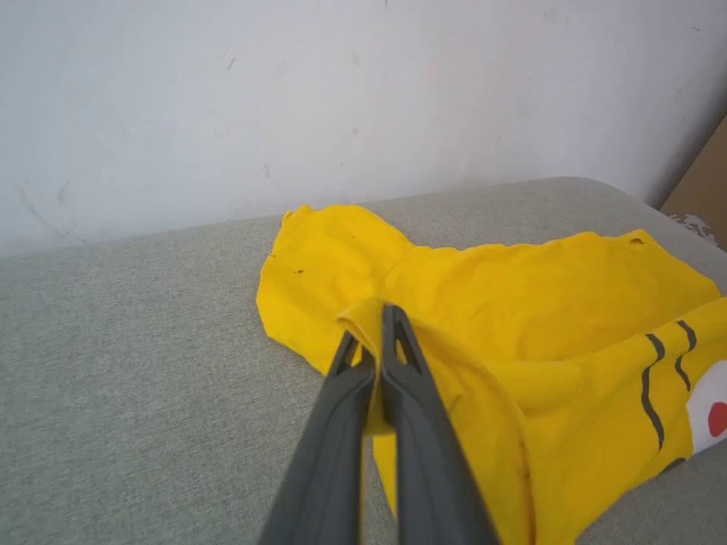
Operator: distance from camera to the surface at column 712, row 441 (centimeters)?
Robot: about 22.1 centimeters
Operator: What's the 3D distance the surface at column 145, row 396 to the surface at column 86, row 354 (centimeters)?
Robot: about 5.9 centimeters
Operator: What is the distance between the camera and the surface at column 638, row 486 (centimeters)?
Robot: about 21.9 centimeters
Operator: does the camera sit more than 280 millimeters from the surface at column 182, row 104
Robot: yes
